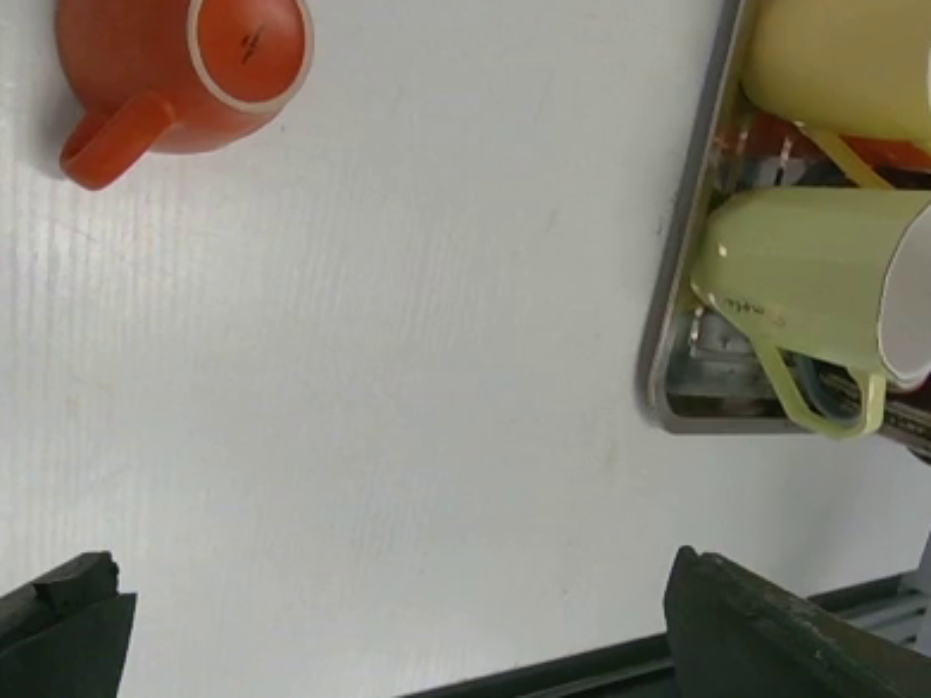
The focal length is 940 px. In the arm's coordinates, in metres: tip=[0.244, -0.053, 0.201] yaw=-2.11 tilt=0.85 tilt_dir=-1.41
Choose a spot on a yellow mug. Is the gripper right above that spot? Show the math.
Yellow mug: pixel (891, 44)
Spot straight below the gripper: (3, 348)
Error right in the picture ≈ 0.344 m
Error up in the picture ≈ 0.089 m
Picture right, in the arm's axes = (cos(yaw), sin(yaw)) = (cos(-2.11), sin(-2.11)) = (-0.513, -0.858)
Picture up, in the arm's axes = (-sin(yaw), cos(yaw)) = (0.858, -0.513)
Move = error right · picture right + error up · picture up = 0.344 · (-0.513, -0.858) + 0.089 · (0.858, -0.513) = (-0.100, -0.341) m
Goal = tip + move = (0.244, -0.053) + (-0.100, -0.341) = (0.144, -0.394) m
Distance to move = √((-0.100)² + (-0.341)²) = 0.355 m
Lined up (within 0.02 m)? 0.355 ≥ 0.02, so no
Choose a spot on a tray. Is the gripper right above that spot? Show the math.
Tray: pixel (701, 375)
Spot straight below the gripper: (3, 348)
Error right in the picture ≈ 0.361 m
Error up in the picture ≈ -0.075 m
Picture right, in the arm's axes = (cos(yaw), sin(yaw)) = (cos(-2.11), sin(-2.11)) = (-0.513, -0.858)
Picture up, in the arm's axes = (-sin(yaw), cos(yaw)) = (0.858, -0.513)
Move = error right · picture right + error up · picture up = 0.361 · (-0.513, -0.858) + (-0.075) · (0.858, -0.513) = (-0.250, -0.271) m
Goal = tip + move = (0.244, -0.053) + (-0.250, -0.271) = (-0.006, -0.324) m
Distance to move = √((-0.250)² + (-0.271)²) = 0.369 m
Lined up (within 0.02 m)? 0.369 ≥ 0.02, so no
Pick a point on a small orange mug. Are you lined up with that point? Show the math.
Small orange mug: pixel (182, 32)
Spot straight below the gripper: (3, 348)
Error right in the picture ≈ 0.038 m
Error up in the picture ≈ 0.086 m
Picture right, in the arm's axes = (cos(yaw), sin(yaw)) = (cos(-2.11), sin(-2.11)) = (-0.513, -0.858)
Picture up, in the arm's axes = (-sin(yaw), cos(yaw)) = (0.858, -0.513)
Move = error right · picture right + error up · picture up = 0.038 · (-0.513, -0.858) + 0.086 · (0.858, -0.513) = (0.054, -0.077) m
Goal = tip + move = (0.244, -0.053) + (0.054, -0.077) = (0.298, -0.130) m
Distance to move = √(0.054² + (-0.077)²) = 0.094 m
Lined up (within 0.02 m)? 0.094 ≥ 0.02, so no
